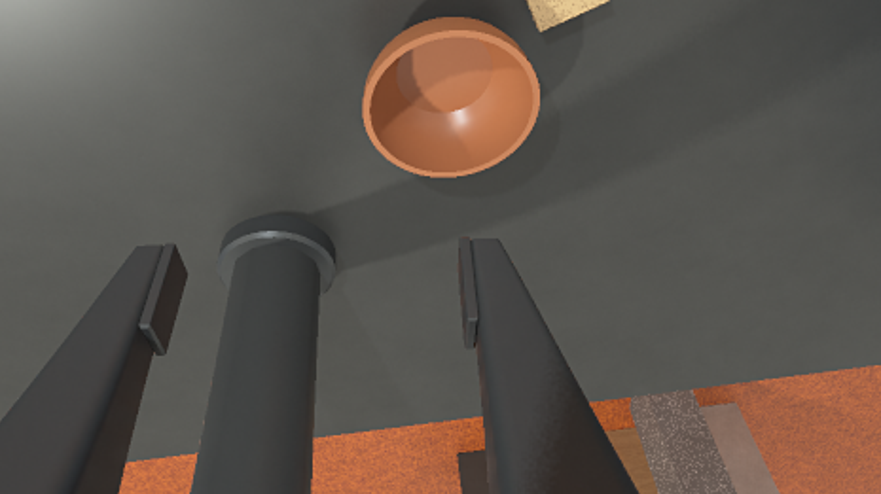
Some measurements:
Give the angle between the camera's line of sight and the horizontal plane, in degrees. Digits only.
42
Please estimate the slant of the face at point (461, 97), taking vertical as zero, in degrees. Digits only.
89
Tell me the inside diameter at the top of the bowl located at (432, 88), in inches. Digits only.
4
